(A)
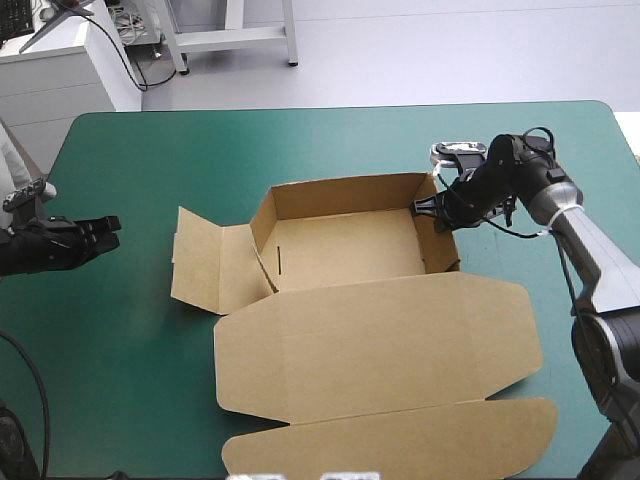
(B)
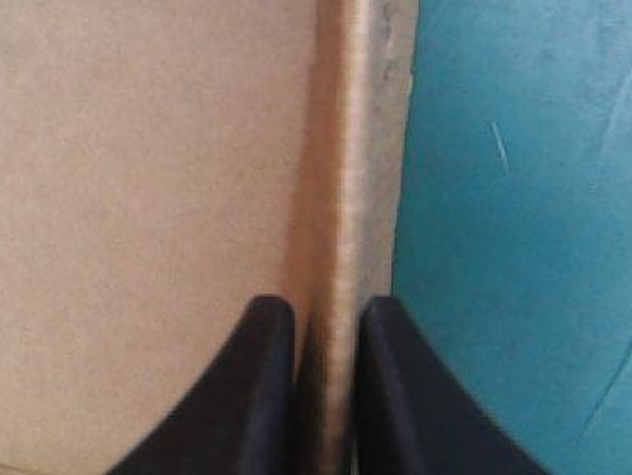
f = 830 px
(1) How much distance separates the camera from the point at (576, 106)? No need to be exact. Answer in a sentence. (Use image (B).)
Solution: The depth is 7 inches.
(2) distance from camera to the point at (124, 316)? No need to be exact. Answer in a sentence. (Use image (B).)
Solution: The depth is 8 inches.
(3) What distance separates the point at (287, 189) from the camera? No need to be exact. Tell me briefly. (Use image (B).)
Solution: Close to 8 inches.
